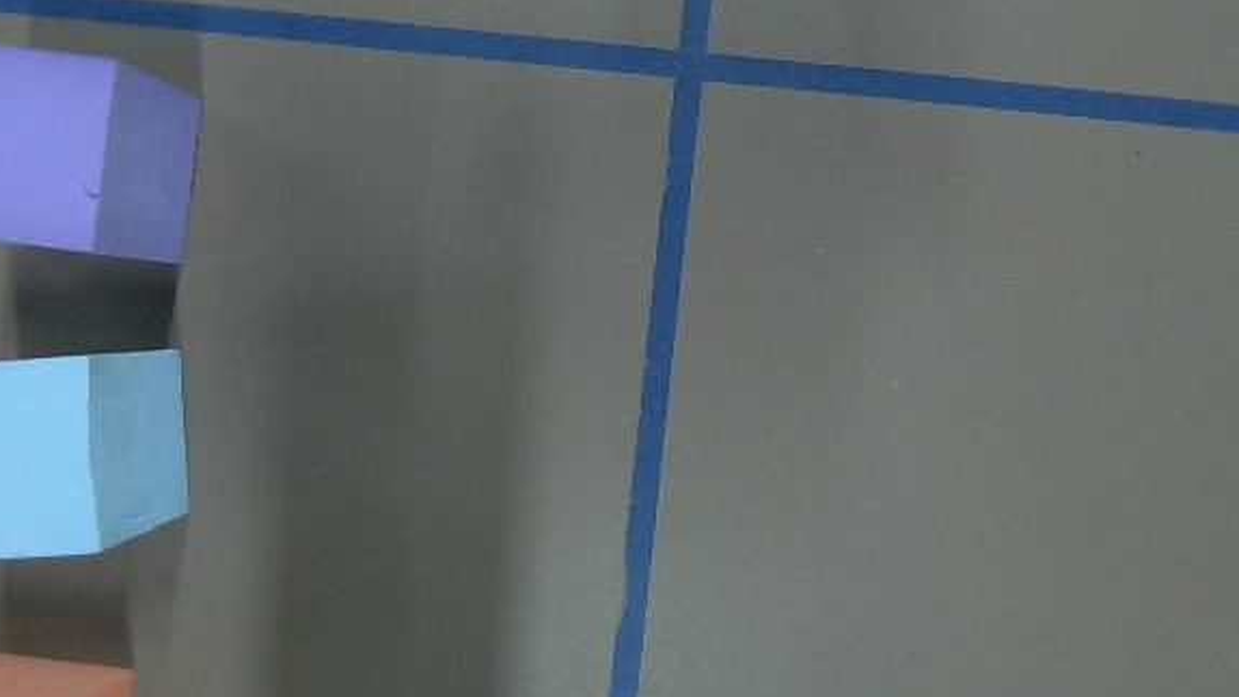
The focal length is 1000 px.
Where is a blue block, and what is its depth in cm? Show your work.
Position in the image: (50, 456)
Opposite edges: (50, 359), (62, 557)
Size in the image = √((62 - 50)² + (557 - 359)²) = 198 px
True size ≈ 5.9 cm
Depth = focal length × true size / size in the image = 1000 × 5.9 / 198 = 29.8 cm
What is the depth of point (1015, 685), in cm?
35.9
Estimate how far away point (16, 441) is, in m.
0.296
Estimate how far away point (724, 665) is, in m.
0.360
